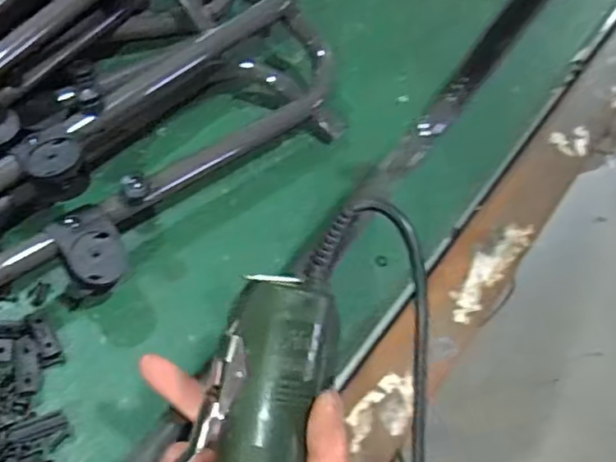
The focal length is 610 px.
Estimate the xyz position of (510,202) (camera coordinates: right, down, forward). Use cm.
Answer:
(15.4, -2.1, 55.8)

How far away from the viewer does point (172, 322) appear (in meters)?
0.412

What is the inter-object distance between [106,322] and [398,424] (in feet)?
0.675

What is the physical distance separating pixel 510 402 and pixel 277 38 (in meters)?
1.162

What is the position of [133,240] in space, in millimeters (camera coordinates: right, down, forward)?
(-134, 7, 447)

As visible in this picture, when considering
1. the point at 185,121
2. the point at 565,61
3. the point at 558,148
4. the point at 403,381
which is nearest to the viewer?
the point at 403,381

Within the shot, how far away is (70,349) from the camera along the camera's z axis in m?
0.383

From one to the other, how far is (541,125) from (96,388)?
1.503 ft

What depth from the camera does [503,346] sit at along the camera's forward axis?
1.551 meters

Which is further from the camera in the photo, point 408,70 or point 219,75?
point 408,70

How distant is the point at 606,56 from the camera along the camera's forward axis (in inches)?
28.09

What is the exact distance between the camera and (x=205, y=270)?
0.451 m

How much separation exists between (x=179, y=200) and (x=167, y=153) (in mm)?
48

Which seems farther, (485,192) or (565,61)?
(565,61)

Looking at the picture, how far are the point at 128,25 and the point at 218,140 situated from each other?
0.135 meters

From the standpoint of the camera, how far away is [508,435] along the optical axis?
152.0 centimetres

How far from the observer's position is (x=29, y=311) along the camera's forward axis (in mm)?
395

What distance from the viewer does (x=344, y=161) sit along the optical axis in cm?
55.2

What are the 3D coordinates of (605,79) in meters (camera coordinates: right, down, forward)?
(0.265, -0.140, 0.679)

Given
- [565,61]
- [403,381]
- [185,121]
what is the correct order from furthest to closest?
[565,61] > [185,121] > [403,381]

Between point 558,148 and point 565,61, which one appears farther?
point 565,61

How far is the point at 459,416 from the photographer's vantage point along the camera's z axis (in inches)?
62.18

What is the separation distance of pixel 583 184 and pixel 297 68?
1.569 metres
